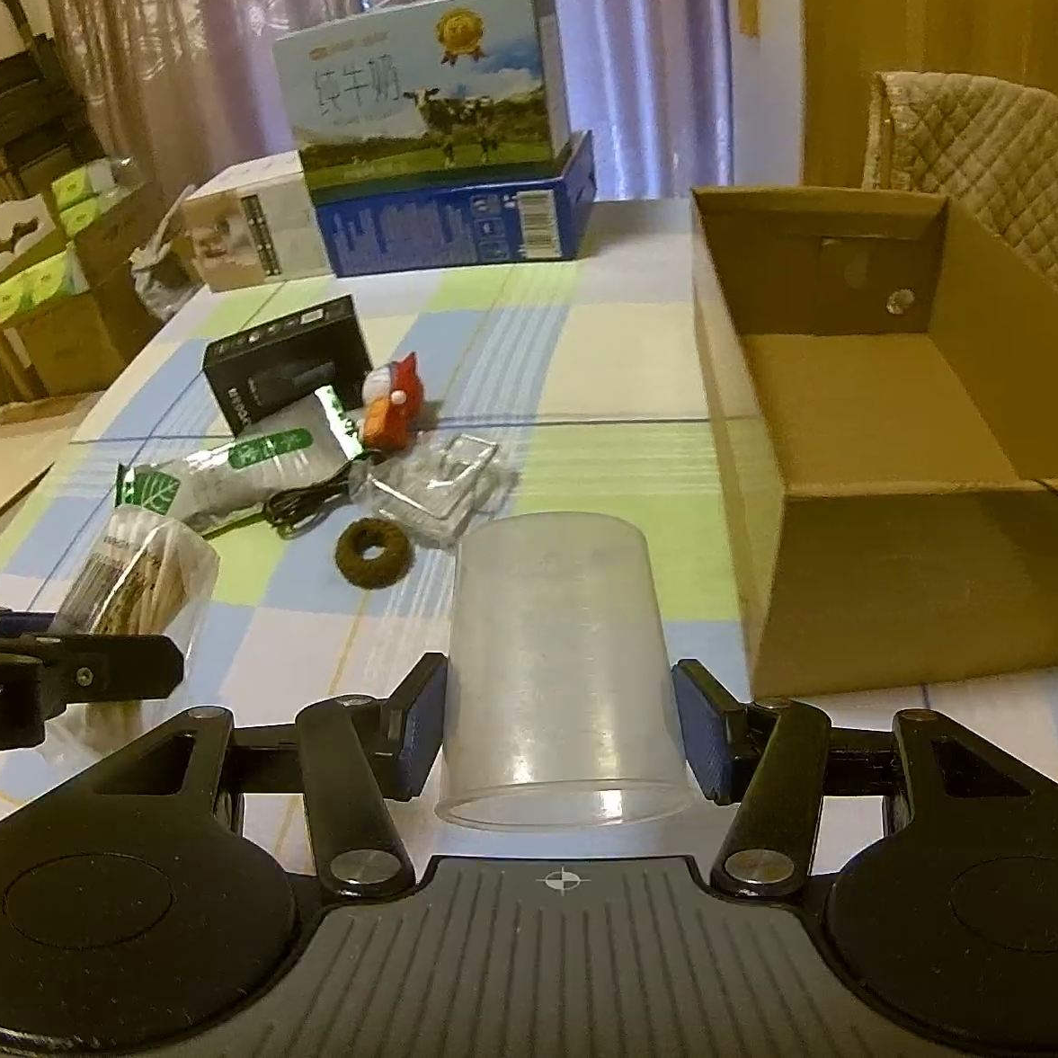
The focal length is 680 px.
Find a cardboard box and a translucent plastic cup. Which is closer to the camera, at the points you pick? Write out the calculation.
Cardboard box: pixel (955, 487), depth ≈ 20.4 cm
Translucent plastic cup: pixel (560, 735), depth ≈ 11.7 cm
Compare the depths: 11.7 < 20.4
Answer: translucent plastic cup
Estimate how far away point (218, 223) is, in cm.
67.7
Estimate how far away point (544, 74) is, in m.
0.54
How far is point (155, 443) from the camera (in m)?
0.53
